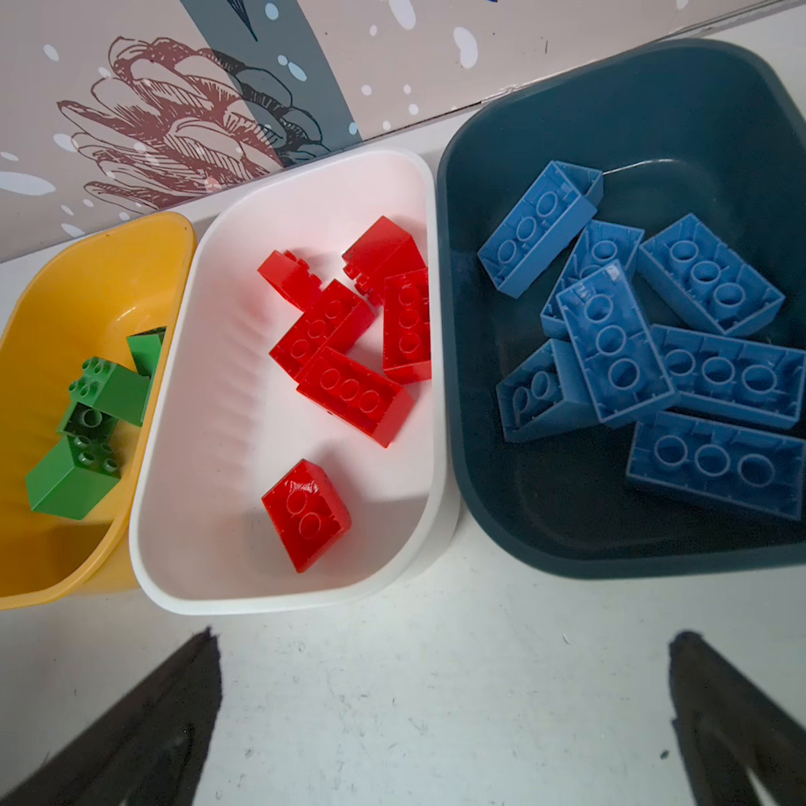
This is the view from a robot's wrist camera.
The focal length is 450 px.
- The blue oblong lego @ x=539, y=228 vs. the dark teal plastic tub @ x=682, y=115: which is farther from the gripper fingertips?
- The dark teal plastic tub.
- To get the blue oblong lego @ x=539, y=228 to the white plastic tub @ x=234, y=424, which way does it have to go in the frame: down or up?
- Down.
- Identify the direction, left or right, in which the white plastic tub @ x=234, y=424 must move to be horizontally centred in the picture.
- Right.
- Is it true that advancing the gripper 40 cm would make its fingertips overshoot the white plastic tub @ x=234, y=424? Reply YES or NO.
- YES.
